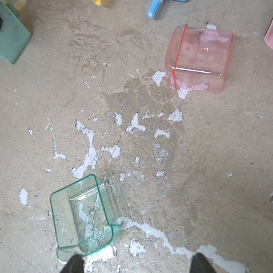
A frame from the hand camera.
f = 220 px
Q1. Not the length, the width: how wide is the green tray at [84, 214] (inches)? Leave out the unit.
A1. 2.7

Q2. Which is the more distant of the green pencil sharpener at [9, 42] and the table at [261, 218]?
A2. green pencil sharpener

